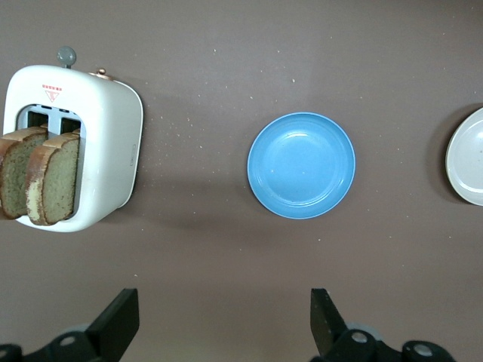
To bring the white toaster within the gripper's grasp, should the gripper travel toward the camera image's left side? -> yes
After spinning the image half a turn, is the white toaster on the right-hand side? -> yes
